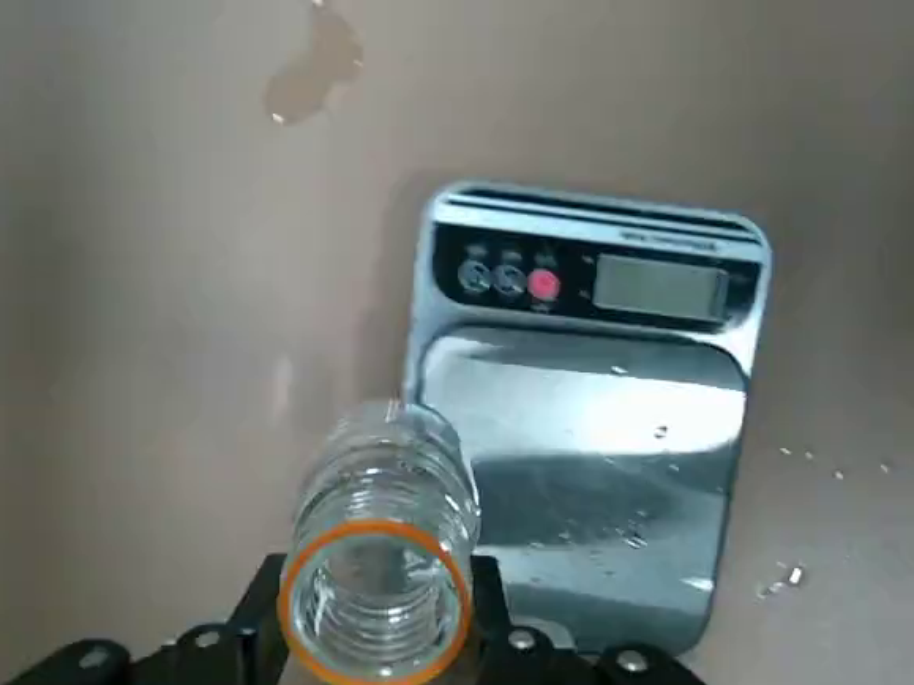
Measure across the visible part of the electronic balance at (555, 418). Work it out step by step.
Physical size ~ 14.7 cm
Endpoints: (411, 400), (740, 443)
Size in pixels = sqrt((740 - 411)**2 + (443 - 400)**2) = 332 px
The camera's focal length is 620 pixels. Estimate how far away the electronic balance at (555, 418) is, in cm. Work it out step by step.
Distance from the camera = focal length * physical size / size in pixels = 620 * 14.7 / 332 = 27.5 cm
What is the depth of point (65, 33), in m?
0.260
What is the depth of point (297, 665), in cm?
30.5
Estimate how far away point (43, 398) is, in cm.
28.5
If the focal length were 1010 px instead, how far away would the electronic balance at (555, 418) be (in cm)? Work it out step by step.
Distance from the camera = focal length * physical size / size in pixels = 1010 * 14.7 / 332 = 44.7 cm
